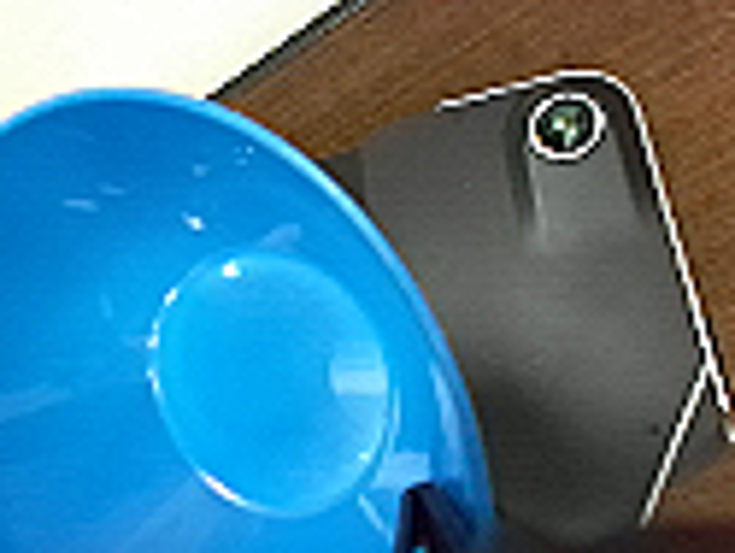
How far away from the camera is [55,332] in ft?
0.613

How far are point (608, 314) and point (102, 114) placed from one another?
14.07 inches

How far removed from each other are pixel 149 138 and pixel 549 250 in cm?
33.4

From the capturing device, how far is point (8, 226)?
169mm

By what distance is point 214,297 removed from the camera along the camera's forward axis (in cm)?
19.4

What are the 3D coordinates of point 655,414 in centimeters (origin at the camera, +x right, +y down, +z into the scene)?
(19.6, 9.4, 36.3)

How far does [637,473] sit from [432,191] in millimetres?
263

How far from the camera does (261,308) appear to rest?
0.609 feet

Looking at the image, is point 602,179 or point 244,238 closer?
point 244,238

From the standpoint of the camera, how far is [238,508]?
18.7cm

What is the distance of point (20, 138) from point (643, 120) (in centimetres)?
44.6

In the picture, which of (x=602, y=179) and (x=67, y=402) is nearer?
(x=67, y=402)

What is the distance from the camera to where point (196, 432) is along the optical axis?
0.643ft

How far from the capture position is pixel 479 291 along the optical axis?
42.8cm

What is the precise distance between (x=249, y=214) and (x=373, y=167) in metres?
0.327

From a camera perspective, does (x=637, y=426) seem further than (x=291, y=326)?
Yes

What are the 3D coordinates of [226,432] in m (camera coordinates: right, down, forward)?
(-0.051, 0.057, 0.192)

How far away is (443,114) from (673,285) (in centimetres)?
23.2

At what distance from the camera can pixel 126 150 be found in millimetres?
157

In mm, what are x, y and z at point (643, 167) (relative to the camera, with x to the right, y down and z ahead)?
(208, -82, 402)

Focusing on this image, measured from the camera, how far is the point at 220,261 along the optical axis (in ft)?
0.644
